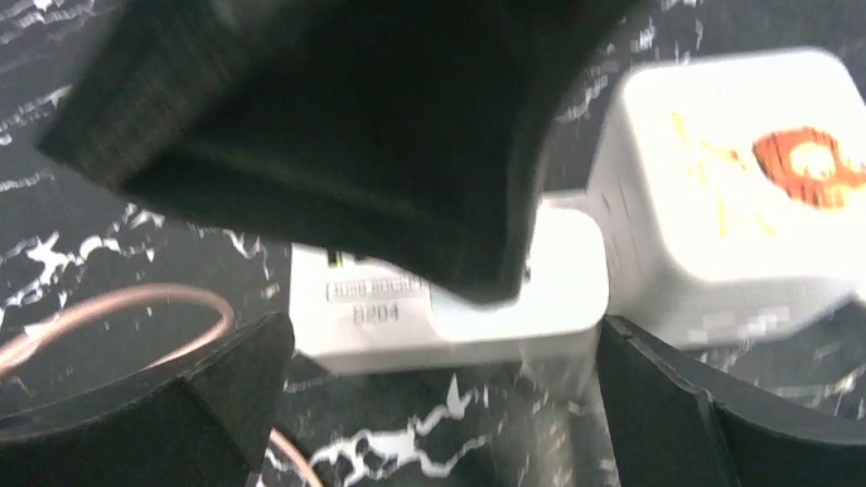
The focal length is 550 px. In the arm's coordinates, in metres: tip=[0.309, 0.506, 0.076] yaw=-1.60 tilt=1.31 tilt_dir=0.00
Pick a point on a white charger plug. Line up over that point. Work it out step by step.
White charger plug: pixel (376, 321)
Where the gripper would land: (439, 327)
Error right in the picture ≈ -0.023 m
Error up in the picture ≈ 0.010 m
Picture right, in the arm's axes = (cos(yaw), sin(yaw)) = (cos(-1.60), sin(-1.60)) = (-0.029, -1.000)
Picture up, in the arm's axes = (-sin(yaw), cos(yaw)) = (1.000, -0.029)
Move = error right × picture right + error up × picture up = -0.023 × (-0.029, -1.000) + 0.010 × (1.000, -0.029) = (0.011, 0.023) m
New position = tip + move = (0.309, 0.506) + (0.011, 0.023) = (0.320, 0.529) m
Distance to move = √(0.011² + 0.023²) = 0.025 m
Lined up before the move (within 0.02 m)? 0.025 ≥ 0.02, so no
